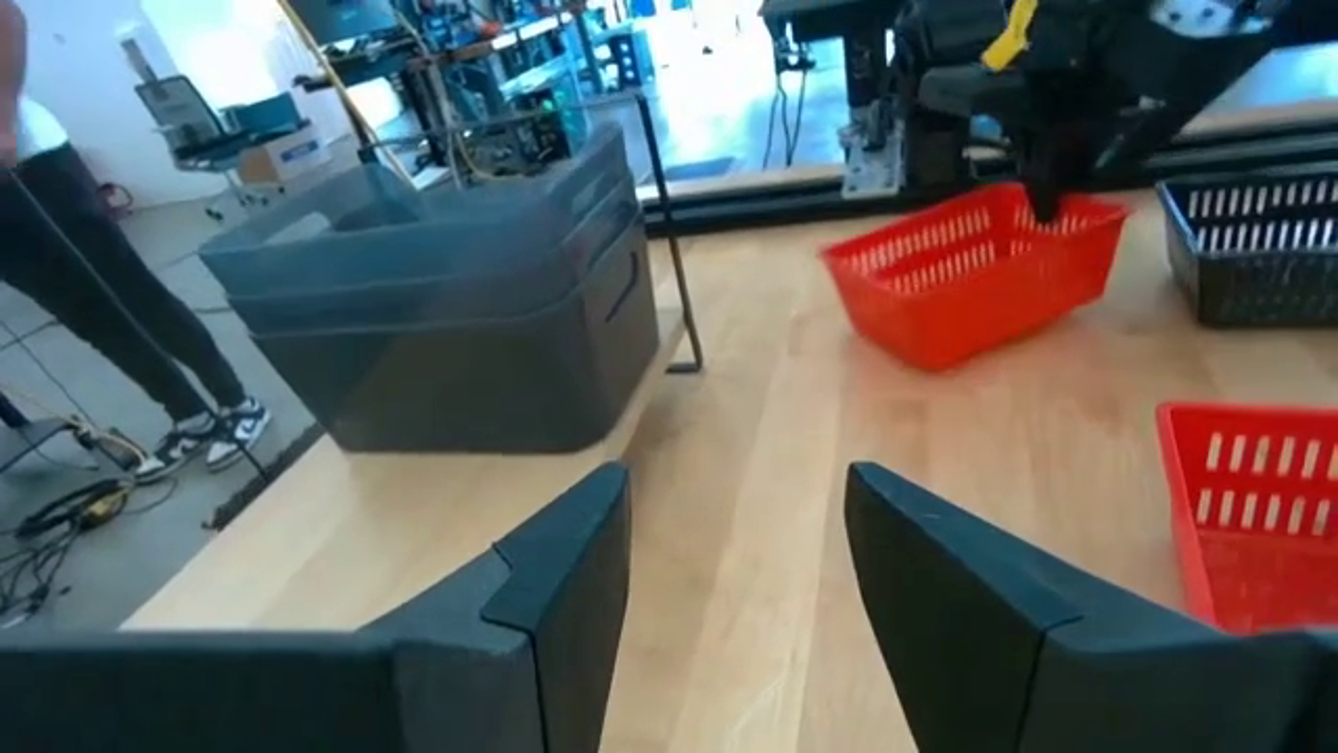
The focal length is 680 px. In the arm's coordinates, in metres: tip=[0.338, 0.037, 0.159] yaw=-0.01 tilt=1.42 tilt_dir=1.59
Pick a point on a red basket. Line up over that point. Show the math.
Red basket: at (1247, 457)
Going straight down, the gripper lands: below the picture
Error right in the picture: about 0.187 m
Error up in the picture: about 0.124 m
Picture right, in the arm's axes = (cos(yaw), sin(yaw)) = (cos(-0.01), sin(-0.01)) = (1.000, -0.010)
Picture up, in the arm's axes = (-sin(yaw), cos(yaw)) = (0.010, 1.000)
Move = error right * picture right + error up * picture up = 0.187 * (1.000, -0.010) + 0.124 * (0.010, 1.000) = (0.188, 0.122) m
Target = tip + move = (0.338, 0.037) + (0.188, 0.122) = (0.526, 0.159) m
Length of the move = sqrt(0.188^2 + 0.122^2) = 0.224 m
Lined up before the move (within 0.02 m)? 0.224 >= 0.02, so no
